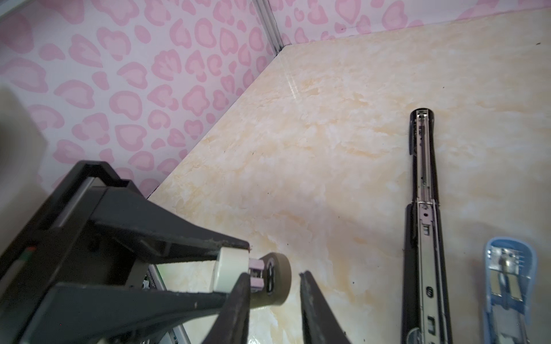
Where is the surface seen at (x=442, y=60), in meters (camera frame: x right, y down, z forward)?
(0.303, -0.190, 0.347)

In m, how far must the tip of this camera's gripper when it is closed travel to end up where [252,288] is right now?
0.016

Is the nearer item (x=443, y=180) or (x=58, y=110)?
(x=443, y=180)

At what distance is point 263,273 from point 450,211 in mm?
233

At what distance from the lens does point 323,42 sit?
58.8 cm

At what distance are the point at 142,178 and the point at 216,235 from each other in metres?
0.598

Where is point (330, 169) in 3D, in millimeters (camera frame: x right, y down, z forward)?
(94, -5, 321)

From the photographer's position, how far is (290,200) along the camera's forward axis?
12.63 inches

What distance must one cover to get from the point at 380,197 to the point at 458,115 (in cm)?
16.4

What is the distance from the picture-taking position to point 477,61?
0.313 meters

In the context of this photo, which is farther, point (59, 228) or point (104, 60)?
point (104, 60)

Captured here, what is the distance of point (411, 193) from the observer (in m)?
0.247

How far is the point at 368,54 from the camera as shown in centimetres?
45.3

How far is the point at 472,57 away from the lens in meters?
0.322

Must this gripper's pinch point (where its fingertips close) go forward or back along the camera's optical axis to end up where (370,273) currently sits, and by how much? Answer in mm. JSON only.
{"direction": "forward", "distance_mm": 125}

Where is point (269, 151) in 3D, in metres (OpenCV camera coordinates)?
(-0.011, -0.041, 0.414)

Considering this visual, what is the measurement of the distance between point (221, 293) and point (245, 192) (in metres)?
0.283

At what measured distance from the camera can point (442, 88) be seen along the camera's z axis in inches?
12.33

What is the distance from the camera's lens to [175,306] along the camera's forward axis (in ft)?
0.283

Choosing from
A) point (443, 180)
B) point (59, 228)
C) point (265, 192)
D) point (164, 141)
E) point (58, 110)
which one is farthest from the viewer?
point (164, 141)

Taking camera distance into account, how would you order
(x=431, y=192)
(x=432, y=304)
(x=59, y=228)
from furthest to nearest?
(x=431, y=192), (x=432, y=304), (x=59, y=228)

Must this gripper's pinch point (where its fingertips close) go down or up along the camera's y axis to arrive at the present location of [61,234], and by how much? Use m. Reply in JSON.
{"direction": "up", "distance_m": 0.024}

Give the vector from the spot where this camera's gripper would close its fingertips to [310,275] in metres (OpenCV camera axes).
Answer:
(0.018, -0.007, -0.007)

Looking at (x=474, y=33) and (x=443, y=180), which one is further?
(x=474, y=33)

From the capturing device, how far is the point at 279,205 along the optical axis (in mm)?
326

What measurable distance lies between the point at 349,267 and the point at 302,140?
23.1 centimetres

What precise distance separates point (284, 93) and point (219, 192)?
0.977 ft
